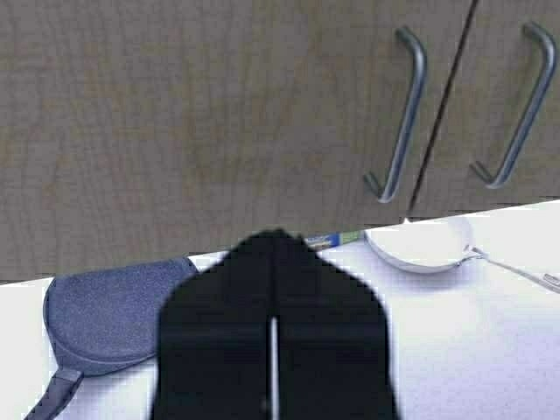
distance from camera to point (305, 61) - 30 centimetres
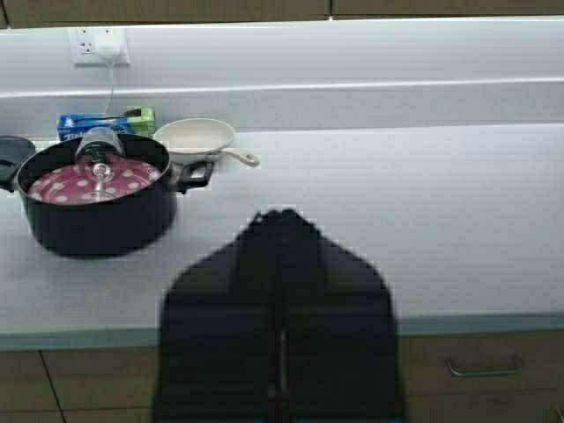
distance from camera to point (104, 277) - 80 centimetres
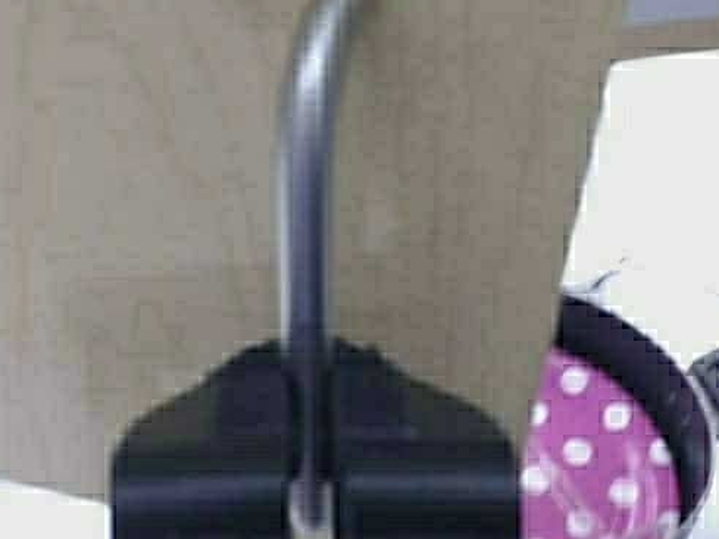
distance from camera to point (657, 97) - 90 centimetres
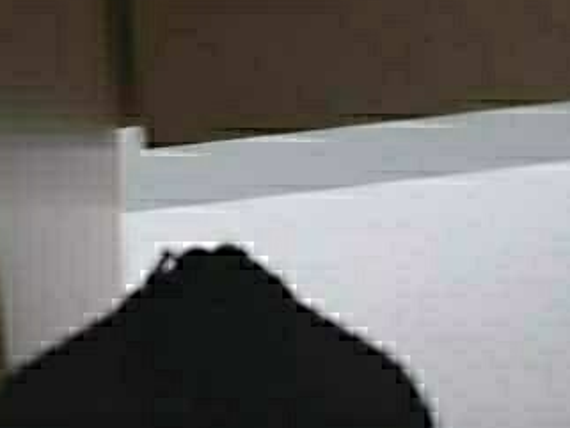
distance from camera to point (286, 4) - 56 centimetres
